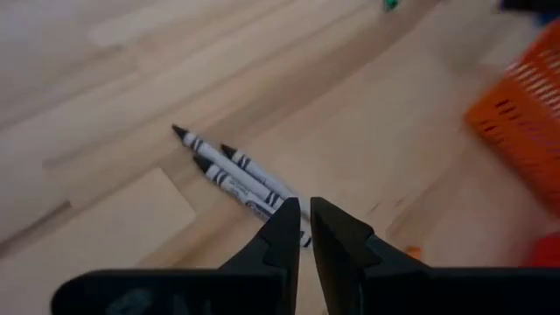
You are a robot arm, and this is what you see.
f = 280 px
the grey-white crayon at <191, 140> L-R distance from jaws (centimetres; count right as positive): -7.1
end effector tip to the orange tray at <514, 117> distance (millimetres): 207
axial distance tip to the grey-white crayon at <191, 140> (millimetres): 86
